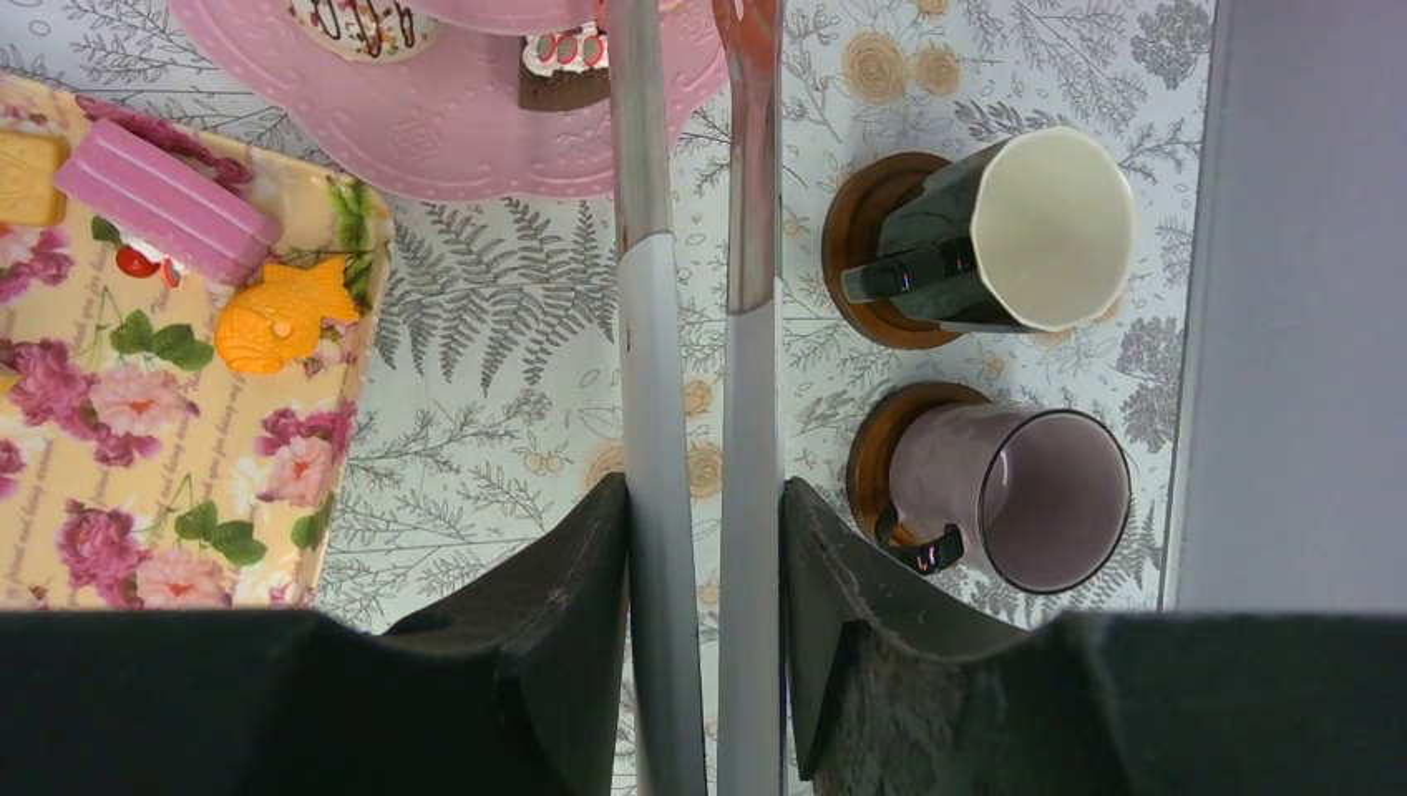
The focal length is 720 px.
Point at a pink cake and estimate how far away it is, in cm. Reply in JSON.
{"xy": [120, 174], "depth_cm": 27.1}
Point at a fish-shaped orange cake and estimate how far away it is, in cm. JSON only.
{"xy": [271, 319], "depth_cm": 29.8}
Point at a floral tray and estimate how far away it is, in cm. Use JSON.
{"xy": [173, 456], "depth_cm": 30.4}
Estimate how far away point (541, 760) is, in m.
0.07
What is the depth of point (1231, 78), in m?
0.47
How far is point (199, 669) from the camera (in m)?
0.03
